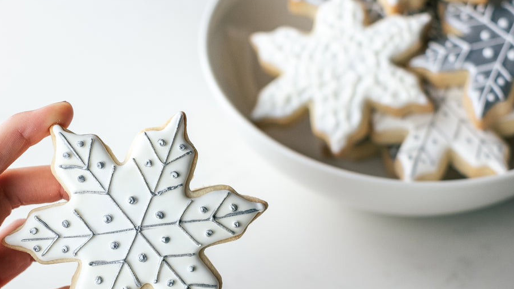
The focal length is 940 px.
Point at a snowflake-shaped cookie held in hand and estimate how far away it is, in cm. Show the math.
Location: (135, 225)
Opposite edges: (32, 211), (235, 238)
Size in the image = √((235 - 32)² + (238 - 211)²) = 205 px
Actual size ≈ 8.0 cm
Depth = focal length · actual size / size in the image = 940 · 8.0 / 205 = 36.7 cm
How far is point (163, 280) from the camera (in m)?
0.364
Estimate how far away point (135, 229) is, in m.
0.363
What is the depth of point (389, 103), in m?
0.453
